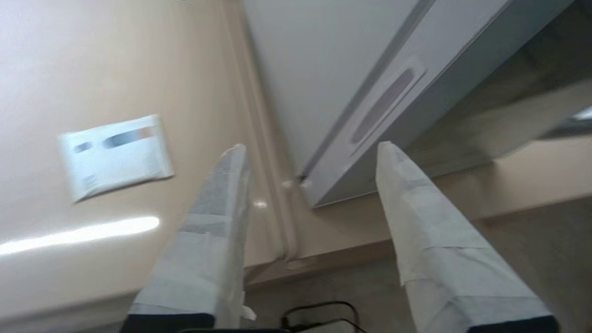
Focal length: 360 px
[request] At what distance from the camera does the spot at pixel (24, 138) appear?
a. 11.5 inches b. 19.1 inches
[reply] b
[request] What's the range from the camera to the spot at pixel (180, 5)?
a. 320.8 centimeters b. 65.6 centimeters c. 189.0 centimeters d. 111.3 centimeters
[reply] b
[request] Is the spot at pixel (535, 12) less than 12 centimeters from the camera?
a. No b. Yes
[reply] a
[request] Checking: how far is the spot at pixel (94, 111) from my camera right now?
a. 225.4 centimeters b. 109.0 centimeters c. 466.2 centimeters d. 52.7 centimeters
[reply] d
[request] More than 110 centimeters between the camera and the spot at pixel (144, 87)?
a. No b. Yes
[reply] a
